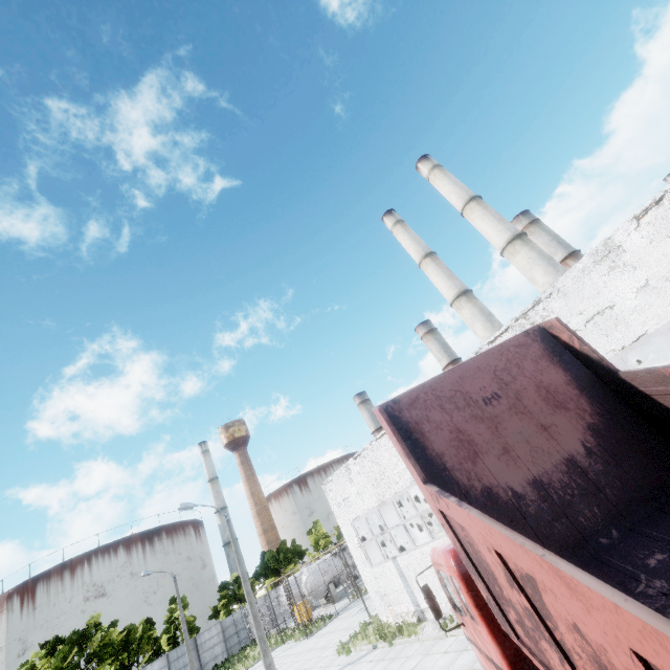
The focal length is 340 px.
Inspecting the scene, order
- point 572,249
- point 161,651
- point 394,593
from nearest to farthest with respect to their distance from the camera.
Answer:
1. point 394,593
2. point 161,651
3. point 572,249

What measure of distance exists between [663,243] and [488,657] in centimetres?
1072

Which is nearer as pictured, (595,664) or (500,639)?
(595,664)

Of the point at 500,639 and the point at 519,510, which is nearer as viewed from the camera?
the point at 519,510

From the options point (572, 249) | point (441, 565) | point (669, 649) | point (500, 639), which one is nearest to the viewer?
point (669, 649)

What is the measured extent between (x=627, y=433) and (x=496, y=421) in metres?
1.58

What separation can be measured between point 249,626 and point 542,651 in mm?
46486

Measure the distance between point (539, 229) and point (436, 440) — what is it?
82259 mm

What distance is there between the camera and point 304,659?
69.4ft

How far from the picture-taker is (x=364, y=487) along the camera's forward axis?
18.6 metres

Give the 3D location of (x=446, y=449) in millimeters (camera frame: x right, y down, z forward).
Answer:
(1463, 1504, 4395)

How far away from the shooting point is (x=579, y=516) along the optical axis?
385cm

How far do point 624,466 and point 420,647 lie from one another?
14.2m

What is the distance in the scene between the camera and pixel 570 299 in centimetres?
1084

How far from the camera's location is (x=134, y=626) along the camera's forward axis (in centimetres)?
4091

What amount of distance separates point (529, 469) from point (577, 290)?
8940mm

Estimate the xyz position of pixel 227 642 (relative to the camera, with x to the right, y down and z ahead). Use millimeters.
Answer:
(-12462, 35684, 38906)

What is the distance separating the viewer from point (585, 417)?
14.6ft

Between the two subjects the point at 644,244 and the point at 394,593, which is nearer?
the point at 644,244

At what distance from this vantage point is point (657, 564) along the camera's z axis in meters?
3.16

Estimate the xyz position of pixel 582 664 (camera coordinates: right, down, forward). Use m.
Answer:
(1.59, 2.12, 2.16)

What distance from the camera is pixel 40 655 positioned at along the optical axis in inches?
1437

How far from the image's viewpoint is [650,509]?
3797mm
